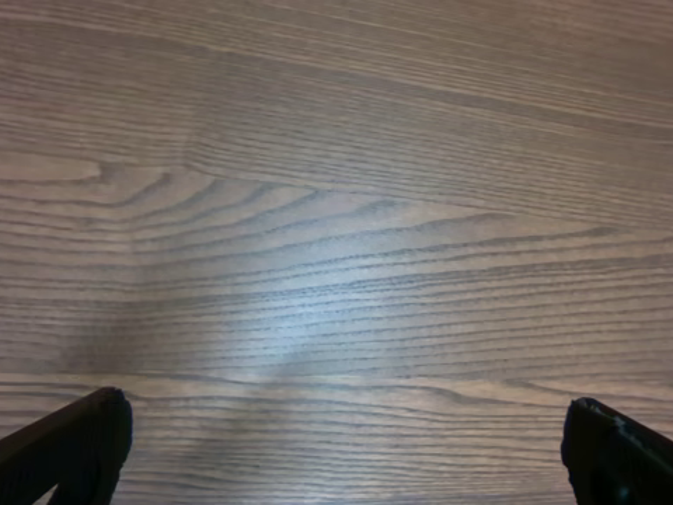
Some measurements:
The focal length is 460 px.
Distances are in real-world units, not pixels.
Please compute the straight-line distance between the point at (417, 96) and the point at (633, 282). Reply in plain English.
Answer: They're about 0.225 m apart.
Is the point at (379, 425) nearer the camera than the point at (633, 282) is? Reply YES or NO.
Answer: YES
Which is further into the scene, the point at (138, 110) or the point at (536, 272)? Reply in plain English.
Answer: The point at (536, 272).
